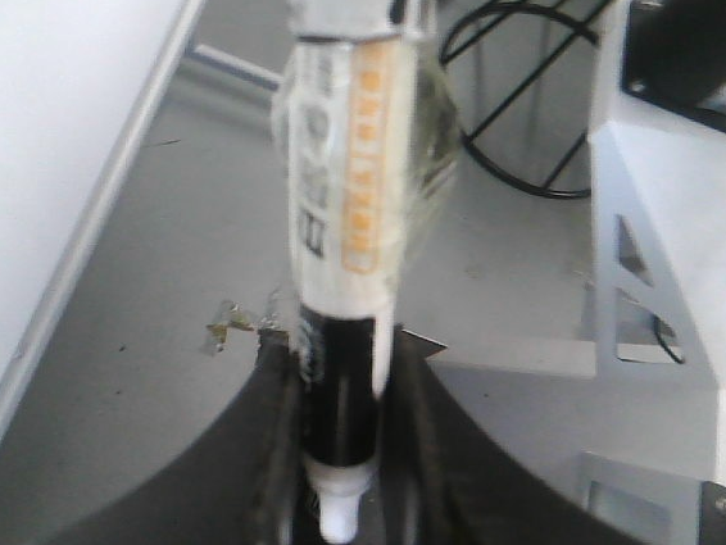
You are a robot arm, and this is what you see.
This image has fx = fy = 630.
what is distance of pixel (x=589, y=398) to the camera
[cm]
56.0 centimeters

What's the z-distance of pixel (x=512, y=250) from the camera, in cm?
122.7 centimeters

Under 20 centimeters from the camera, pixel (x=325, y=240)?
yes

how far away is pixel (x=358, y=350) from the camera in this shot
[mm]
105 millimeters

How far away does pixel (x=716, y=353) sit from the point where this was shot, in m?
0.450 meters

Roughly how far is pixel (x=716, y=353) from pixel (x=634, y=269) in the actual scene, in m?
0.078 meters

